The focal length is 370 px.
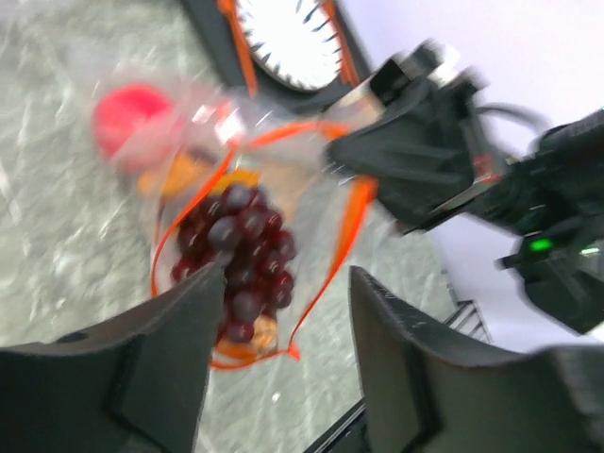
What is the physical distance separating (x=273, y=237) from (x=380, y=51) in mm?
606

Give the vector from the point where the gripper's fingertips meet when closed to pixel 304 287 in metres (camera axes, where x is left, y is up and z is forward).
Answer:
(-0.011, -0.059, 0.338)

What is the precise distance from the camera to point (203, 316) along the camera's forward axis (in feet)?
0.391

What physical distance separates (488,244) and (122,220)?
0.614 m

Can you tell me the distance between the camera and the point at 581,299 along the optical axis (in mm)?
260

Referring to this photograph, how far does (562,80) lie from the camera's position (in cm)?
54.3

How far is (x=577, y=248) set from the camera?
265mm

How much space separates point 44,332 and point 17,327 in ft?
0.064

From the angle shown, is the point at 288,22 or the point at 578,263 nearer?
the point at 578,263

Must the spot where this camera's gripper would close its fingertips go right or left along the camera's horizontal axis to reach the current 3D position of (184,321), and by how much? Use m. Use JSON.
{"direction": "left", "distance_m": 0.026}

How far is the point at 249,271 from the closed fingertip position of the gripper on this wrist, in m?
0.108

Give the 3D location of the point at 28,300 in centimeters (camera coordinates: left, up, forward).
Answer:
(22.7, -6.0, 30.5)

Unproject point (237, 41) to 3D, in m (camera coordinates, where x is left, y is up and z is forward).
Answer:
(0.090, 0.265, 0.520)

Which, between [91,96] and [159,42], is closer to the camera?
[91,96]

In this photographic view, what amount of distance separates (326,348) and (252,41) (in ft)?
1.442

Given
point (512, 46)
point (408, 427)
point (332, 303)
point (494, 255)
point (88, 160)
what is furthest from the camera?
point (494, 255)

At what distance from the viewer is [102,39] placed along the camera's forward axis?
40.4 centimetres

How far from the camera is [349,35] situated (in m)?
0.689

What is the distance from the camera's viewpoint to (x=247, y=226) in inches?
9.97

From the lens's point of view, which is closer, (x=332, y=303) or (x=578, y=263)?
(x=578, y=263)

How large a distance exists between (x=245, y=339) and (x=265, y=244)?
66 millimetres

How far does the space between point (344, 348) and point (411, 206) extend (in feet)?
1.092

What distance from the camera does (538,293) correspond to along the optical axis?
277 mm

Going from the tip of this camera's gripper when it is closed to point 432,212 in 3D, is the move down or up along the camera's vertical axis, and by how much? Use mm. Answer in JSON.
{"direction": "up", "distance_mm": 28}

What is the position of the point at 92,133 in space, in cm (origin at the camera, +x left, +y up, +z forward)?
(21.1, 9.7, 37.2)

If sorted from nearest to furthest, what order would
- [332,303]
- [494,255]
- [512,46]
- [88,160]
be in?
[88,160], [332,303], [512,46], [494,255]

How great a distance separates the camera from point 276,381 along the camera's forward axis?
42.6 cm
